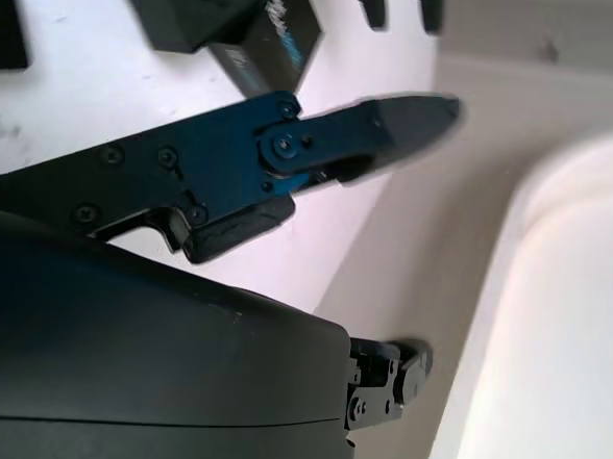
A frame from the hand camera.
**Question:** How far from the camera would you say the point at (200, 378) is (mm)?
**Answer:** 64

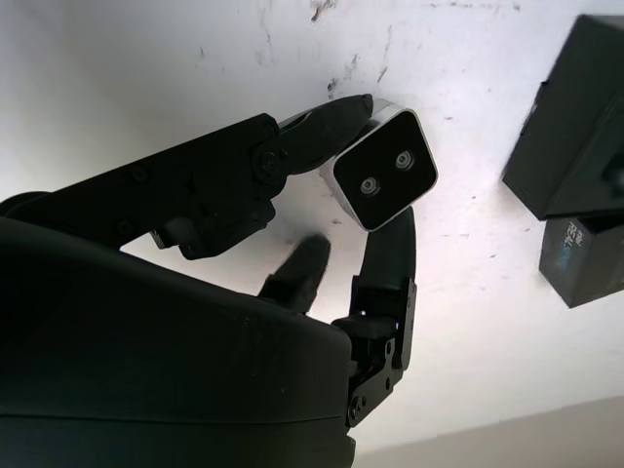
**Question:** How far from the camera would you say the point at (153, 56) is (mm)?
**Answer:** 131

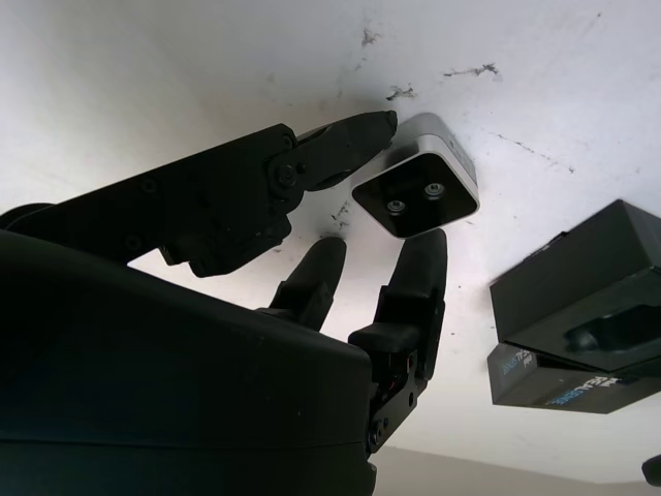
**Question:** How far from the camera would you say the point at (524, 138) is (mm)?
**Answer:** 155

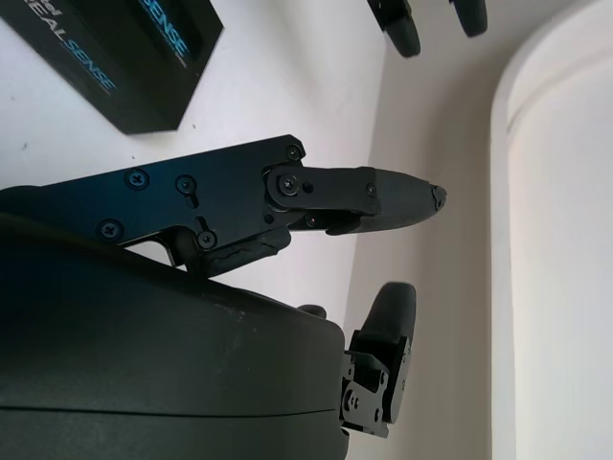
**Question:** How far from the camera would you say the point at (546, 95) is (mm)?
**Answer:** 694

